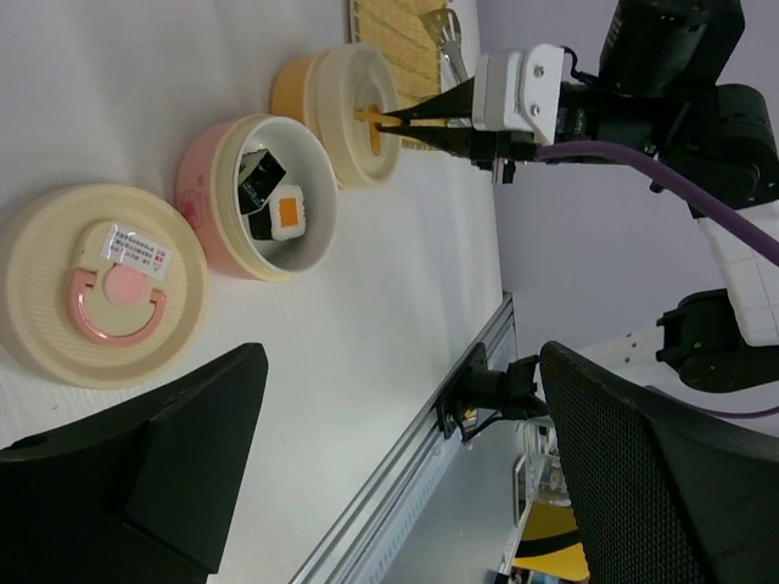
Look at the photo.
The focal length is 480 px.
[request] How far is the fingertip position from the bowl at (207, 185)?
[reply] approx 19.7 cm
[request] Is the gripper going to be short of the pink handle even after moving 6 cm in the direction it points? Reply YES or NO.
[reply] YES.
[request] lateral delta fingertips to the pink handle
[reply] From here, 16.6 cm left.
